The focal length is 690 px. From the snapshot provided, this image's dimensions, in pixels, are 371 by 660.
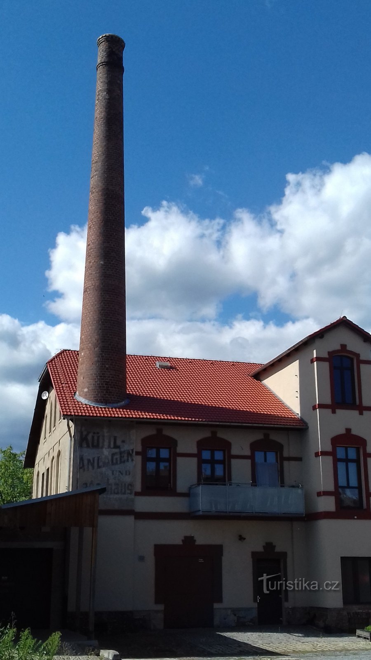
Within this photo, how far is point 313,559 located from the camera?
22.0 metres

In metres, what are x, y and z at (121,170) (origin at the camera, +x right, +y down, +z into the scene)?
(-2.28, -5.72, 24.77)

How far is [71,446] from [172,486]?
11.4ft

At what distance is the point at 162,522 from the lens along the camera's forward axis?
21.3 m

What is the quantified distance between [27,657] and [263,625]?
538 inches

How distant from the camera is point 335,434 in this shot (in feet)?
74.1

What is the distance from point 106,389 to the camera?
72.2ft

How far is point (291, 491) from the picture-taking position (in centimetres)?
2195

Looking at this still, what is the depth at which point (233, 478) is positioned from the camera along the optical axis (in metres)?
22.5

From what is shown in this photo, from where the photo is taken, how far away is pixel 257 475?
22859 mm

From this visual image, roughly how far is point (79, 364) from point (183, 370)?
4.68 metres

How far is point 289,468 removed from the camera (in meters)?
23.2

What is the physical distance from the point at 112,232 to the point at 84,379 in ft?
17.1

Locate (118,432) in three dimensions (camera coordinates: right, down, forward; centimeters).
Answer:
(-208, 319, 2150)

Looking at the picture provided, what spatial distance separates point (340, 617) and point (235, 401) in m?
7.55

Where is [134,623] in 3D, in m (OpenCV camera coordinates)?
(-1.49, 8.50, 20.06)

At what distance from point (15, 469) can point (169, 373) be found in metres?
33.4

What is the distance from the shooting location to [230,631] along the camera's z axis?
20562 millimetres
